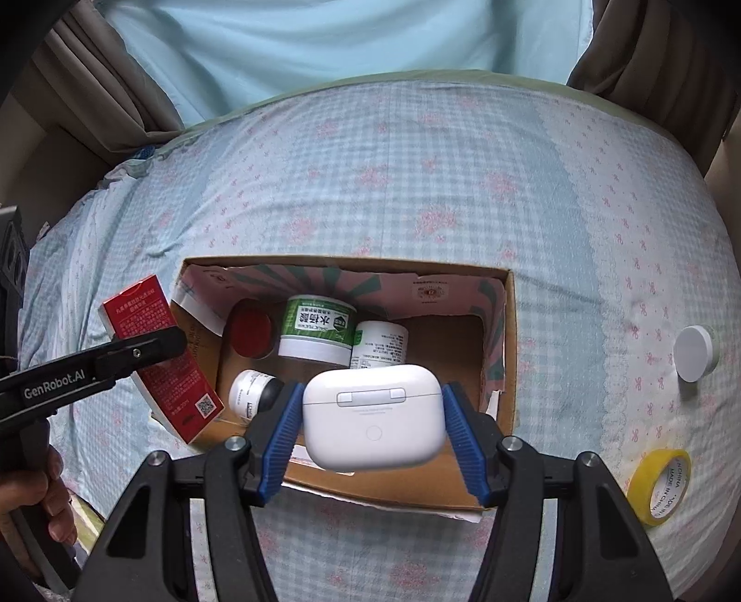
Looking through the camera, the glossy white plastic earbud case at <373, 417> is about 10 cm away.
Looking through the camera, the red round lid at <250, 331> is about 28 cm away.
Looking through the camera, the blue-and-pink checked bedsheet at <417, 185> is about 32 cm away.
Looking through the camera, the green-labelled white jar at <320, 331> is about 23 cm away.
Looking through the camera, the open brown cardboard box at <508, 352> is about 16 cm away.
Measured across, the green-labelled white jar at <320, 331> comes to 6 cm.
